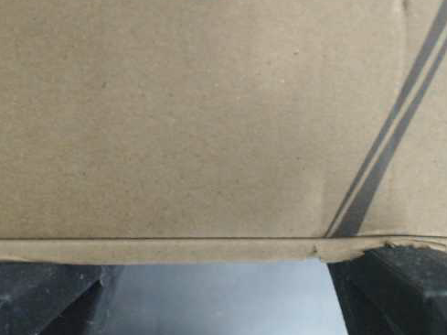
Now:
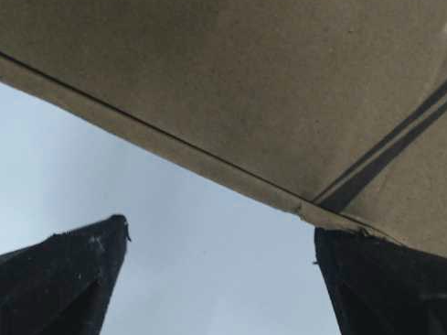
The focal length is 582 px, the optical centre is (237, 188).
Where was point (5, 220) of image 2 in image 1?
out of view
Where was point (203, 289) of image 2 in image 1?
out of view
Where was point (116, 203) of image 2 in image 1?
out of view
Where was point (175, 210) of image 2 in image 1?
out of view
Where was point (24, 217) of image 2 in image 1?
out of view
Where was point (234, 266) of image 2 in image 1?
out of view
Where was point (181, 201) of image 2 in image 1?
out of view
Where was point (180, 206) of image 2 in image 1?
out of view
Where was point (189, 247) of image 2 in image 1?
out of view
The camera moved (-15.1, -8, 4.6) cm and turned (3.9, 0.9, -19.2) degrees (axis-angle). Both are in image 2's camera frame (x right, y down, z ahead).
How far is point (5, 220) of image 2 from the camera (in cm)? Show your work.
Match in image 1: out of view, so can't triangulate
Estimated depth ≈ 21.1 cm
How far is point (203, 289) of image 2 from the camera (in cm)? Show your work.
Match in image 1: out of view, so can't triangulate
Estimated depth ≈ 22.8 cm
